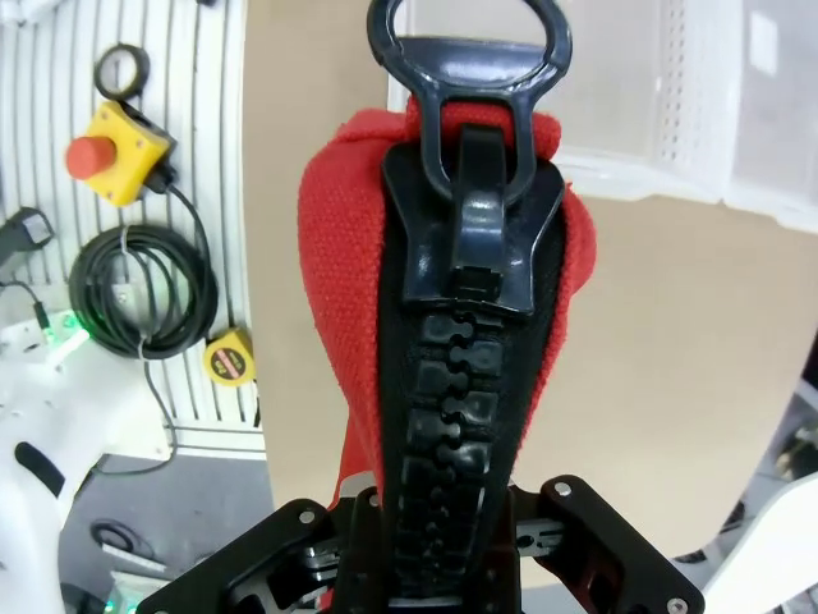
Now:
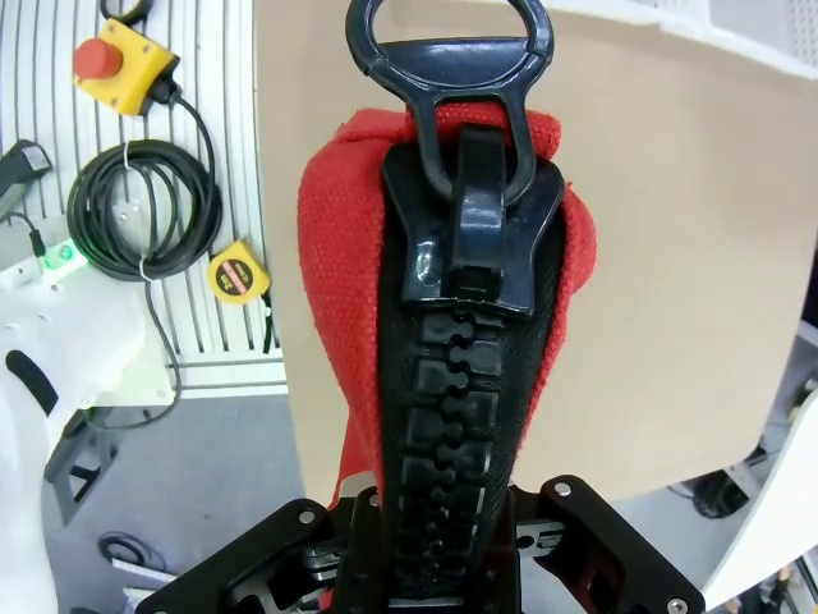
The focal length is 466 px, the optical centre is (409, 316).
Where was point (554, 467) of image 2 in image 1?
hidden
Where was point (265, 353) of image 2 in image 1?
[255, 427]
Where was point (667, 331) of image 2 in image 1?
[635, 458]
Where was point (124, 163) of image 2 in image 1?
[123, 246]
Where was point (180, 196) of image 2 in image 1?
[178, 281]
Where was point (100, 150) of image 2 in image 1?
[100, 230]
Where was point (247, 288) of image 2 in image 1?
[240, 374]
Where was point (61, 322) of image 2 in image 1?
[66, 406]
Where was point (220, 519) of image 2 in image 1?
[210, 519]
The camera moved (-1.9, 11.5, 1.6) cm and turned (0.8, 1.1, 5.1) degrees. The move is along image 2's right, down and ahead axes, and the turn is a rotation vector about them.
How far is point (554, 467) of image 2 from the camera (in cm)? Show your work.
Same point in image 1: hidden, so can't triangulate
Depth ~ 45.7 cm
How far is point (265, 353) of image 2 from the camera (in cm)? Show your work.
Same point in image 1: (255, 427)
Lens distortion: too large to triangulate
Depth ~ 50.8 cm
